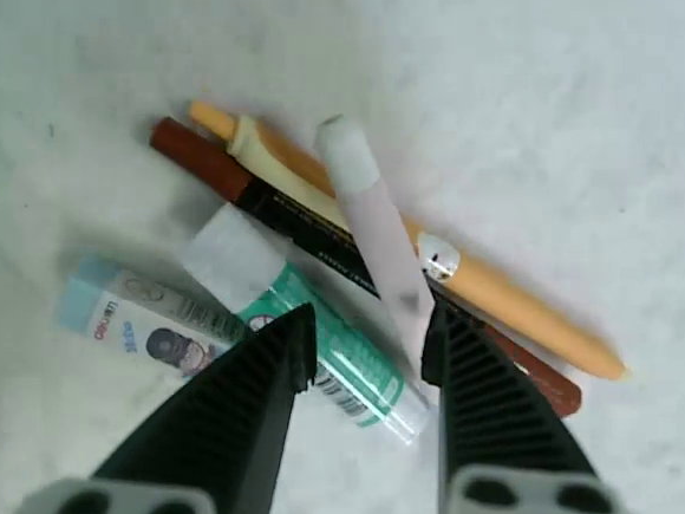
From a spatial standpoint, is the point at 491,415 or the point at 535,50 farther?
the point at 535,50

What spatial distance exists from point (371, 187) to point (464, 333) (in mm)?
41

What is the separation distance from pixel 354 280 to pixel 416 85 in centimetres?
5.6

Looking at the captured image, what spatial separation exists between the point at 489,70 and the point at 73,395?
0.151 meters

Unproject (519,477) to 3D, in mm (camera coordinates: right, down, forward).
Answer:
(26, 33, 79)

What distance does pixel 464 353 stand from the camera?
0.115m

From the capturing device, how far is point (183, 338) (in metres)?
0.151

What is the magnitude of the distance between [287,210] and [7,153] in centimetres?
7.4

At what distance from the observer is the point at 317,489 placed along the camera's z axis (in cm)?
17.2

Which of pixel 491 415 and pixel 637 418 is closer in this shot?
pixel 491 415

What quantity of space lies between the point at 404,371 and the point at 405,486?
38 mm

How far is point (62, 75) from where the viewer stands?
0.138 meters

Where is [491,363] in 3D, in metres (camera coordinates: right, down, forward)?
(0.032, 0.022, 0.112)

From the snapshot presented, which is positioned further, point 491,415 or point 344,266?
point 344,266

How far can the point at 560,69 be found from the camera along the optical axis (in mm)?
140

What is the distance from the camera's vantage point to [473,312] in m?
0.165

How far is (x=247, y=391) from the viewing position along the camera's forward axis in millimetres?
107

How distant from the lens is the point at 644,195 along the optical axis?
0.149 m

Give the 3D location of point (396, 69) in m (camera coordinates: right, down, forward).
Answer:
(0.014, -0.049, 0.139)

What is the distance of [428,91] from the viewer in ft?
0.462

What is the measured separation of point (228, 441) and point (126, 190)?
8.2 centimetres
